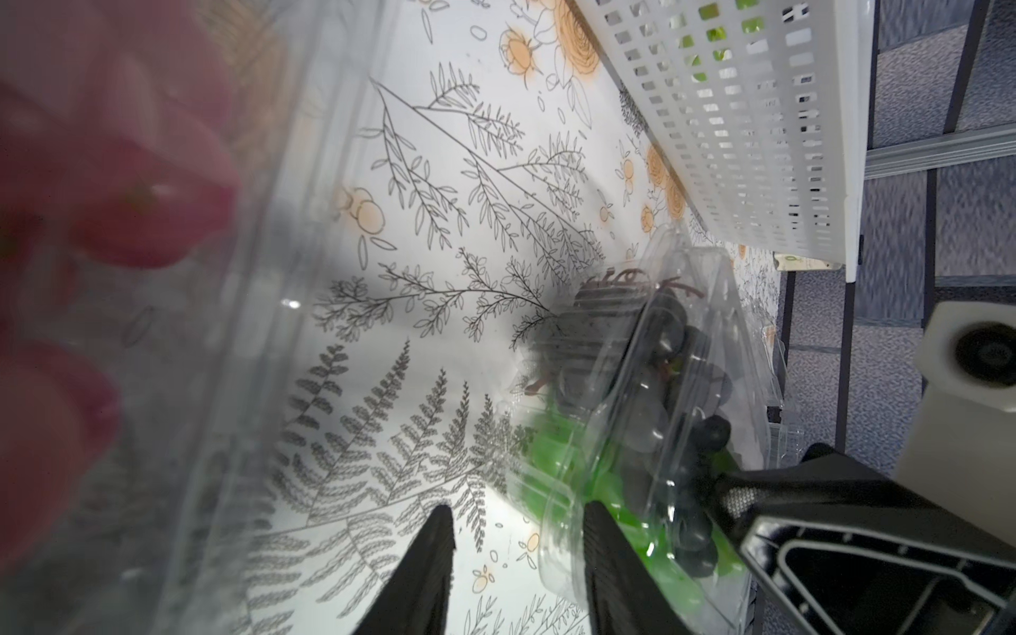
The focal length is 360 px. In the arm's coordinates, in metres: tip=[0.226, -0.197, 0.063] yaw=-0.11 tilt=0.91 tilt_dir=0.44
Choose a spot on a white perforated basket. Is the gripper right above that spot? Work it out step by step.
White perforated basket: pixel (746, 75)
Spot straight below the gripper: (416, 463)
Error right in the image ≈ 0.126 m
Error up in the image ≈ 0.149 m
Image right, in the arm's axes = (cos(yaw), sin(yaw)) = (cos(-0.11), sin(-0.11)) = (0.994, -0.110)
Image up, in the arm's axes = (-sin(yaw), cos(yaw)) = (0.110, 0.994)
Move = error right * image right + error up * image up = 0.126 * (0.994, -0.110) + 0.149 * (0.110, 0.994) = (0.142, 0.134) m
Goal = tip + move = (0.226, -0.197) + (0.142, 0.134) = (0.368, -0.063) m
Distance to move = sqrt(0.142^2 + 0.134^2) = 0.195 m
Lined up (within 0.02 m)? 0.195 >= 0.02, so no
